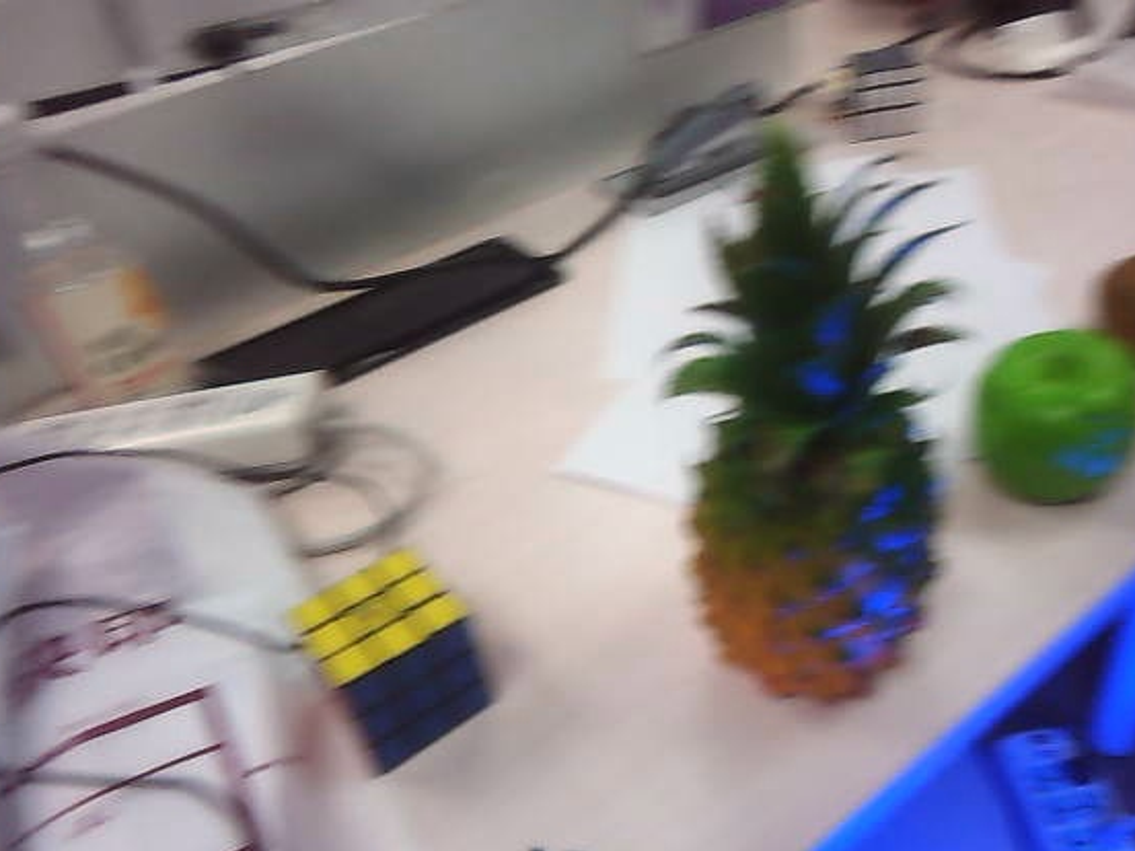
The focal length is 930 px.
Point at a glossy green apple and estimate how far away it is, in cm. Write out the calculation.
Position in the image: (1057, 391)
Edge pixels: (1049, 503), (1068, 329)
Size in pixels = sqrt((1068 - 1049)^2 + (503 - 329)^2) = 175 px
True size ≈ 8.5 cm
Depth = focal length * true size / size in pixels = 930 * 8.5 / 175 = 45.2 cm
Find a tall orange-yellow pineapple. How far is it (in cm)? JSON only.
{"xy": [817, 508], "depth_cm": 32.3}
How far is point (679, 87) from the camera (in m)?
0.867
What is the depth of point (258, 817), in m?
0.359
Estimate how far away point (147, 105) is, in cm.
62.5
